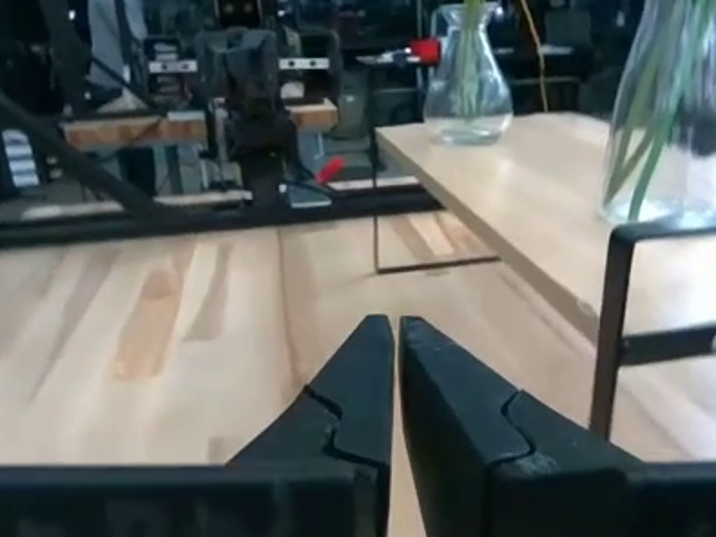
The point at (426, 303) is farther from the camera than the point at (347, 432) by 46.7 cm.
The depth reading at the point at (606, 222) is 28.2 cm.
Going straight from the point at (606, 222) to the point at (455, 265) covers 32.5 cm.
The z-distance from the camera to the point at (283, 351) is 47.0 cm.
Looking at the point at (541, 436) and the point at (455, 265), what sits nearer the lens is the point at (541, 436).
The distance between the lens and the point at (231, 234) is 72.3 cm.
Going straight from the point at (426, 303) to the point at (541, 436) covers 47.1 cm.
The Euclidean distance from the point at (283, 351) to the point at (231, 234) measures 29.1 cm.
